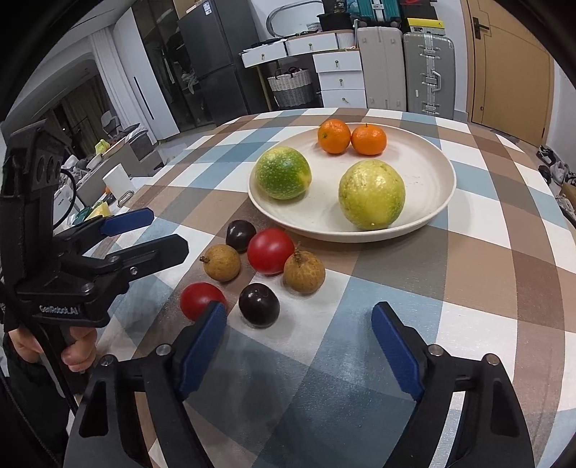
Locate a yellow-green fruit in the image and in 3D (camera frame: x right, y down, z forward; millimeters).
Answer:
(372, 194), at (51, -37, 143)

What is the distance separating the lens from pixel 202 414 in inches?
4.39

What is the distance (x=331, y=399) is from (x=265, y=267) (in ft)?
0.338

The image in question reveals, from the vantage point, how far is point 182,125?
2.559 m

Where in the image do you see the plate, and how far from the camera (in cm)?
(432,202), 18.0 cm

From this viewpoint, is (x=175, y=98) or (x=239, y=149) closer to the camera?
(x=239, y=149)

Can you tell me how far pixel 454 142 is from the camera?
263 mm

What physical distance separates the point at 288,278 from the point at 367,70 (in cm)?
187.4

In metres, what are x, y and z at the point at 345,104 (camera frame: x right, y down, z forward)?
(0.412, -1.255, 1.598)

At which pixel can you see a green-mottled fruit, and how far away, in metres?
[283,173], 0.192 metres

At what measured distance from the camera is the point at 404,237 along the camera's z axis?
0.565ft

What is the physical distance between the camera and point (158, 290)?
192mm

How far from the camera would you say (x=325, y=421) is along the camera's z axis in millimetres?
100

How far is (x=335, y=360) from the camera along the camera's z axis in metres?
0.125

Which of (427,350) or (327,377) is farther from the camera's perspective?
(327,377)

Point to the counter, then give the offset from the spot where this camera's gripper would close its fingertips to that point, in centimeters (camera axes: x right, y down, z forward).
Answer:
[468,252], offset (14.3, -3.3, 1.7)

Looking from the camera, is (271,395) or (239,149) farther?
(239,149)

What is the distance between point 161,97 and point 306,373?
3691 mm

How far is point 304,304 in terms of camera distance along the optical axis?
155 millimetres

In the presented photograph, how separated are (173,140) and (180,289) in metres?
3.569

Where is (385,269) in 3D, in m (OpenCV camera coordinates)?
(0.065, 0.016, 0.158)
